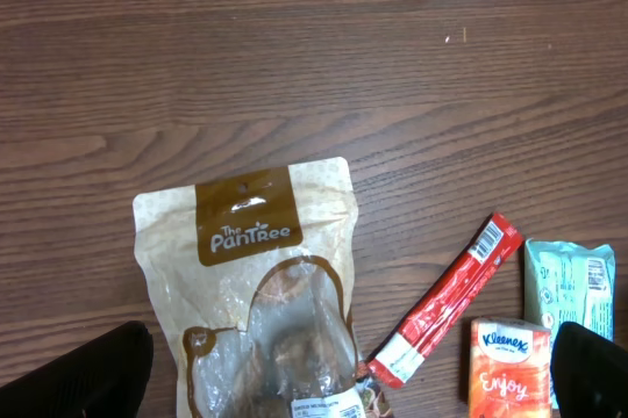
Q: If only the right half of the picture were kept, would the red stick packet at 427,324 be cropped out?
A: no
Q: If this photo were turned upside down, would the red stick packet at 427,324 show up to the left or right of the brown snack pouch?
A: left
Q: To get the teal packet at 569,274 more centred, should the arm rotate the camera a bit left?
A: no
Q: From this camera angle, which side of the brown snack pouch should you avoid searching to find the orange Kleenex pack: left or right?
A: left
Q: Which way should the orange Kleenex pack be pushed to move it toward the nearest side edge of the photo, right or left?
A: right
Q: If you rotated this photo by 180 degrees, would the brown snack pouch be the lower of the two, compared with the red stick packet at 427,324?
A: yes
